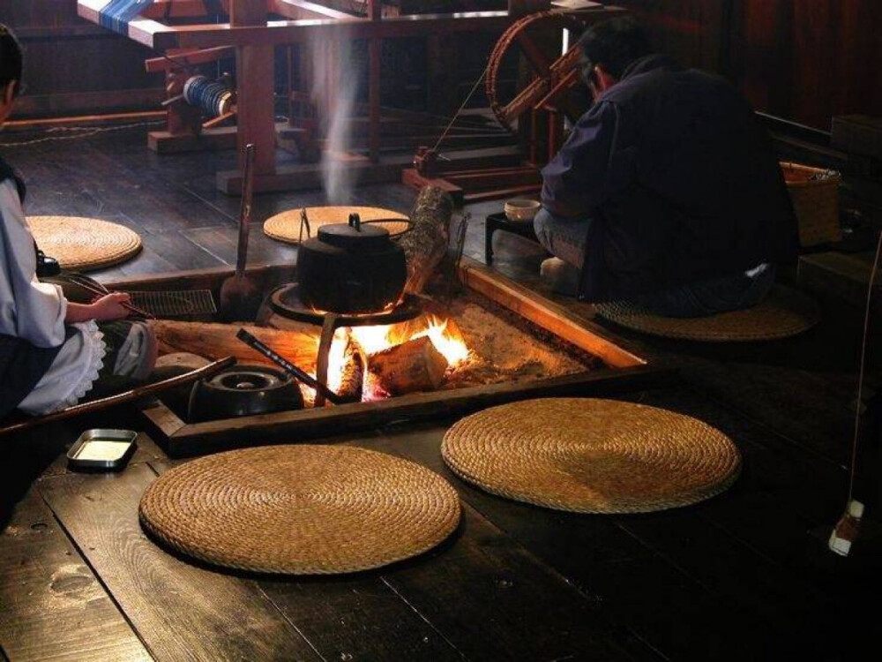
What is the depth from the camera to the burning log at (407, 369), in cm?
419.5
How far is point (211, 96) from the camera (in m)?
7.266
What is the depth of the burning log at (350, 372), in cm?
414.5
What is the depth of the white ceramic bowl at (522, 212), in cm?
553.9
